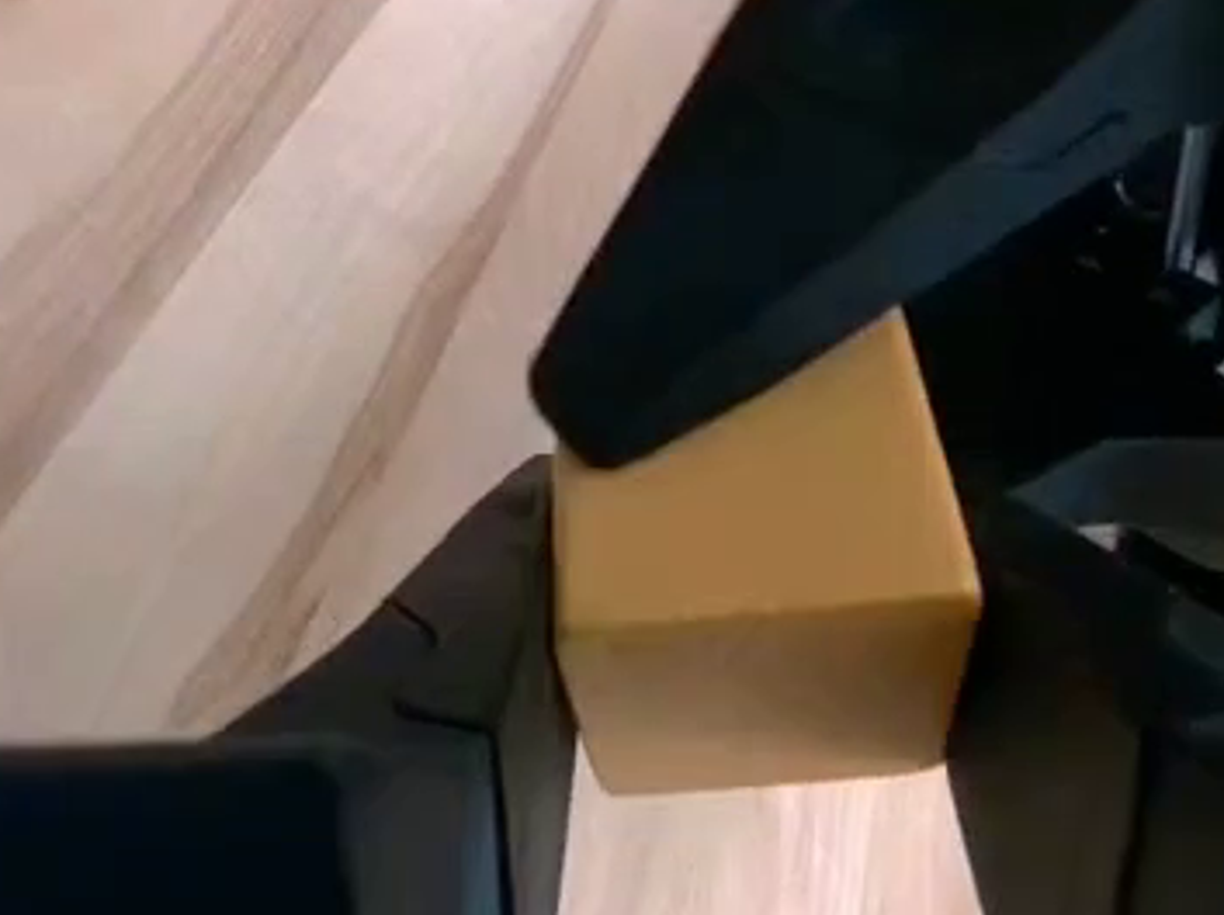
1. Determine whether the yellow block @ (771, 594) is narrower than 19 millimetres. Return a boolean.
false
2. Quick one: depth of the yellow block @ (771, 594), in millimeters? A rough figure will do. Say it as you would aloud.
eighty millimetres
